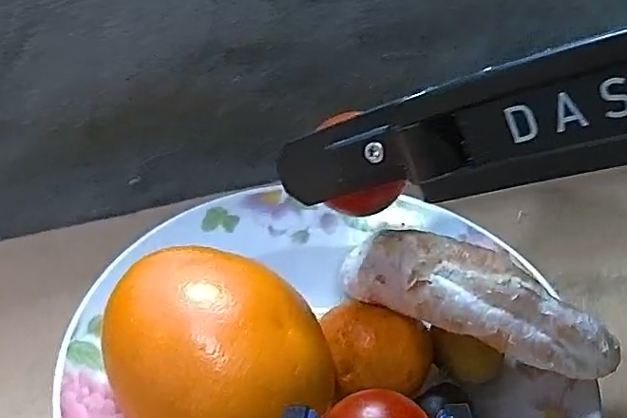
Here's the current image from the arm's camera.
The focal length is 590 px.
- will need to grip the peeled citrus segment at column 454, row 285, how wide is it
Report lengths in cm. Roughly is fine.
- 3cm wide.
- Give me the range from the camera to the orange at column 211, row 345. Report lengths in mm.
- Estimated at 144mm.
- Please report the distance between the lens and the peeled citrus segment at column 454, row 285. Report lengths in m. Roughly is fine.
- Roughly 0.17m from the viewpoint.
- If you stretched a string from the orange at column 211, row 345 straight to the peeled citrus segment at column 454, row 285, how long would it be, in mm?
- It's about 73mm.
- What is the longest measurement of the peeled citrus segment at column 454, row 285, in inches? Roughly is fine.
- I'd put the peeled citrus segment at column 454, row 285 at 4in.
